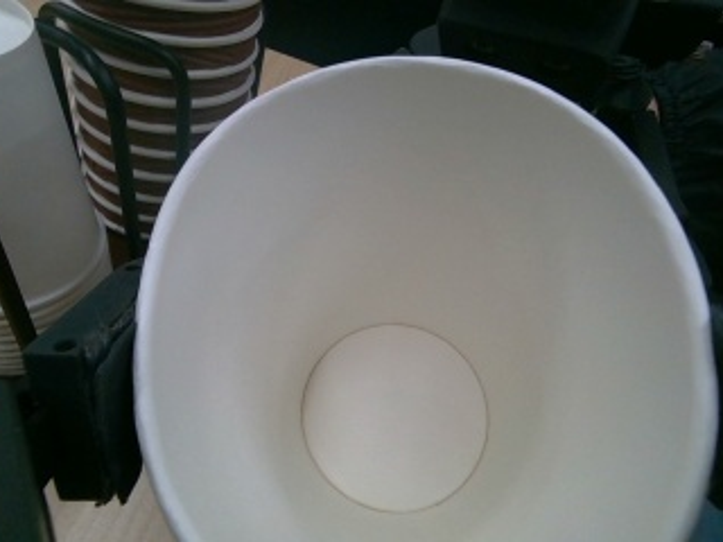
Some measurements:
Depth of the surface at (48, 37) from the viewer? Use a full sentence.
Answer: The picture puts the surface at (48, 37) at a depth of 167 millimeters.
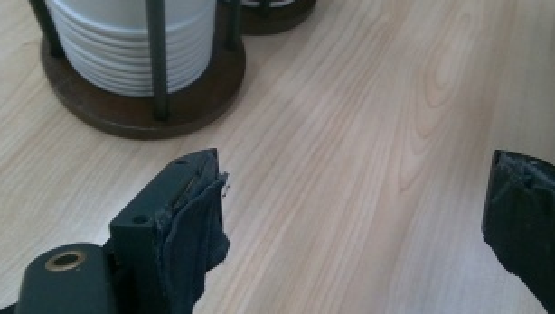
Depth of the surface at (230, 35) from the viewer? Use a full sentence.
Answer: The picture puts the surface at (230, 35) at a depth of 234 millimeters.
